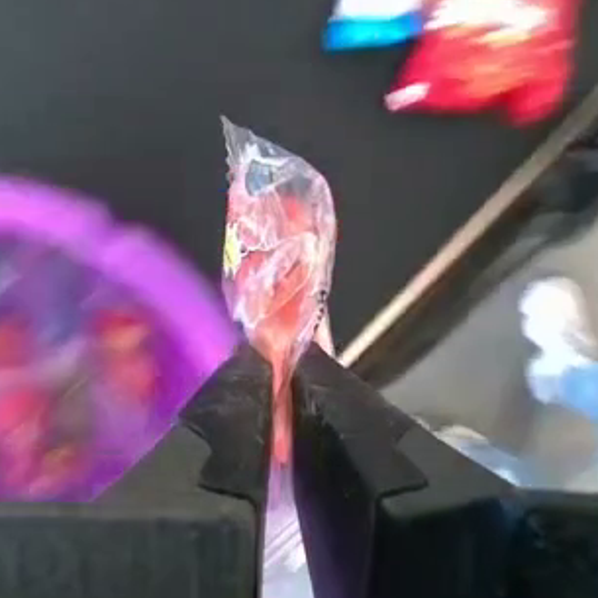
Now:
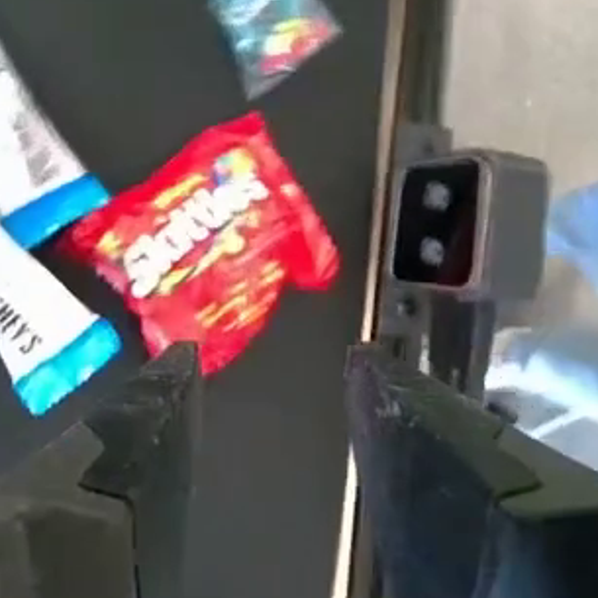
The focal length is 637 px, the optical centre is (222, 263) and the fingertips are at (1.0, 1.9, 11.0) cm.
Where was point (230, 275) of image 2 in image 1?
[492, 55]
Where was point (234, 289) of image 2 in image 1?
[488, 65]
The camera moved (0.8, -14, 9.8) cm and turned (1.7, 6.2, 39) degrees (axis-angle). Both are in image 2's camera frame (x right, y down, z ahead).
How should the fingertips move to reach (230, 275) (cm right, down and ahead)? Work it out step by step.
Match in image 1: (492, 55)
Lens distortion: small
Corrected for the turn = (492, 55) rotated by (-1.7, -6.2, -39) degrees = (241, -17)
Disparity in y = -17 - 275 = -292 px
Pixels from centre = -17 - 263 = -280 px
Depth = (focal length * move down - pixels from centre * move ahead) / disparity = (637 * (-14) - (-280) * 9.8) / (-292) = (-8918 - (-2744)) / (-292) = -6174 / (-292) = 21.1 cm
Right of the camera = (x - centre x) * depth / focal length = (230 - 222) * 21.1 / 637 = 0.3 cm
Down from the camera = (y - centre y) * depth / focal length = (275 - 263) * 21.1 / 637 = 0.4 cm
Offset = (right, down, depth) - fingertips = (0.3, 0.4, 21.1) - (1.0, 1.9, 11.0) = (-0.7, -1.5, 10.1) cm
Between the fingers? no
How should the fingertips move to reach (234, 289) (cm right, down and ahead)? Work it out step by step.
Match in image 1: (488, 65)
Lens distortion: small
Corrected for the turn = (488, 65) rotated by (-1.7, -6.2, -39) degrees = (244, -7)
Disparity in y = -7 - 289 = -296 px
Pixels from centre = -7 - 263 = -270 px
Depth = (focal length * move down - pixels from centre * move ahead) / disparity = (637 * (-14) - (-270) * 9.8) / (-296) = (-8918 - (-2646)) / (-296) = -6272 / (-296) = 21.2 cm
Right of the camera = (x - centre x) * depth / focal length = (234 - 222) * 21.2 / 637 = 0.4 cm
Down from the camera = (y - centre y) * depth / focal length = (289 - 263) * 21.2 / 637 = 0.9 cm
Offset = (right, down, depth) - fingertips = (0.4, 0.9, 21.2) - (1.0, 1.9, 11.0) = (-0.6, -1.0, 10.2) cm
Between the fingers? no
